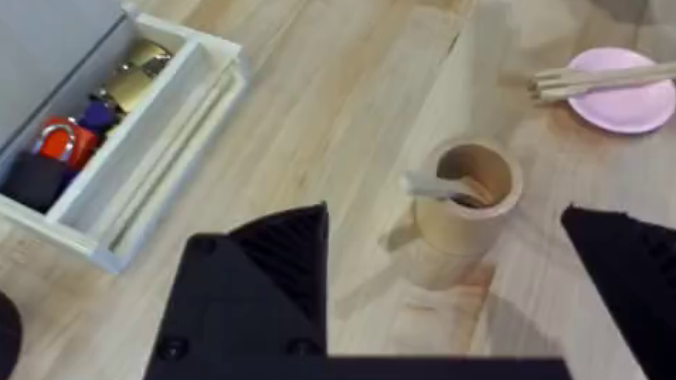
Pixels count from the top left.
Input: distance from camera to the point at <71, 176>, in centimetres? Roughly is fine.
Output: Relative to the camera, the point at <71, 176> sits at a depth of 35 cm.
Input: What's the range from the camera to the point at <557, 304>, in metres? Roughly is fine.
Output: In this image, the depth of the point at <557, 304> is roughly 0.32 m.
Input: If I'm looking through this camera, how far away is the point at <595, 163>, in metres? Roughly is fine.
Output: The range from the camera to the point at <595, 163> is 0.37 m.
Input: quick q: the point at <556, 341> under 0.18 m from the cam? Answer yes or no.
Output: No.
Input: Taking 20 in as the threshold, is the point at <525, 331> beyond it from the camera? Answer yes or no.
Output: No.
